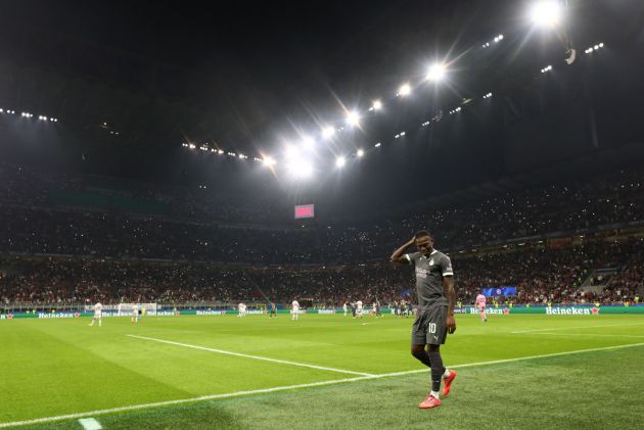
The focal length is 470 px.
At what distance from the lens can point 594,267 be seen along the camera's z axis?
46.2 metres

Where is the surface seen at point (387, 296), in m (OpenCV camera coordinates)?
(8.52, 10.56, 61.00)

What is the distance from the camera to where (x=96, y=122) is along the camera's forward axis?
48656mm

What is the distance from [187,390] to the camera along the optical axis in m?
7.77

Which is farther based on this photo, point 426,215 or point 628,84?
point 426,215

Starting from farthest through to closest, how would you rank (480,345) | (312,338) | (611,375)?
(312,338) → (480,345) → (611,375)

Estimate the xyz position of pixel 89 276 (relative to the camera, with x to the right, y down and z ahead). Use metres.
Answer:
(-29.93, 7.89, 60.78)

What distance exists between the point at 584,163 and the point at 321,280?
41.6 metres

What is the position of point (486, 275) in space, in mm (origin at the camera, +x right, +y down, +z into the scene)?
(19236, 7071, 55375)

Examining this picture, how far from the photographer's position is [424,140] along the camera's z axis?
51531 mm

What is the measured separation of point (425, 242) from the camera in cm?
675

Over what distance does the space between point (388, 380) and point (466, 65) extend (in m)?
32.6

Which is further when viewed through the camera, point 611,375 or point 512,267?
point 512,267

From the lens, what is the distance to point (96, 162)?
62.7 m

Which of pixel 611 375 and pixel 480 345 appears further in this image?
pixel 480 345

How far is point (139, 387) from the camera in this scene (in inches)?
321

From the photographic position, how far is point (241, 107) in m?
42.9

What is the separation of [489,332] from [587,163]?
35237 millimetres

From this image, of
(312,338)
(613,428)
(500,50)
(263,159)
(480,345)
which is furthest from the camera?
(263,159)

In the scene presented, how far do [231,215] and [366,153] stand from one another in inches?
1199

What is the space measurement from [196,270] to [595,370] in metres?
67.1

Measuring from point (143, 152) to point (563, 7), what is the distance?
49.1 m

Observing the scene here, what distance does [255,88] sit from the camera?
124 ft
